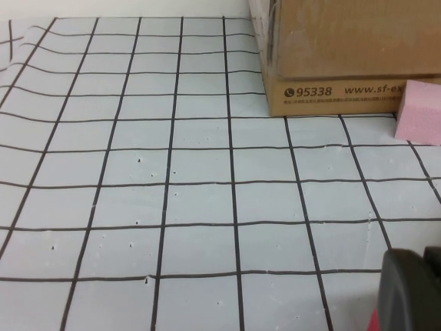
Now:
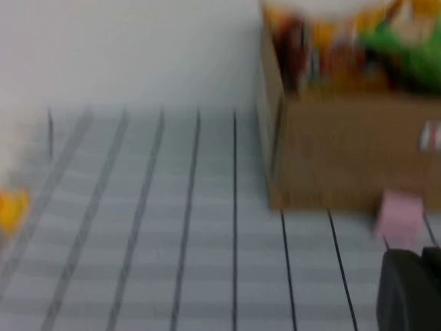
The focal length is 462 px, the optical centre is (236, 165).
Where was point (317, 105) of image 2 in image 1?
out of view
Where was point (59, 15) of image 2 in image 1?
out of view
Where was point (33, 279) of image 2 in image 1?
out of view
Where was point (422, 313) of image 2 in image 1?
on the gripper
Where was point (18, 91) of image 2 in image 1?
out of view
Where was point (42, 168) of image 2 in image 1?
out of view
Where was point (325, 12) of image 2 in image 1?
out of view
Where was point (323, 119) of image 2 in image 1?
out of view
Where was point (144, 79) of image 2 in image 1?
out of view
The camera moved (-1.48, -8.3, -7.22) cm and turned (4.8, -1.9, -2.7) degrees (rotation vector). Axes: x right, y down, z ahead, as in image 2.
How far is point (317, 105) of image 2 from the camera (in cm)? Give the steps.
Same point in image 1: out of view, so can't triangulate
Estimated depth ≈ 40.2 cm
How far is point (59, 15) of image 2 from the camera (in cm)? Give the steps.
Same point in image 1: out of view, so can't triangulate
Estimated depth ≈ 57.1 cm
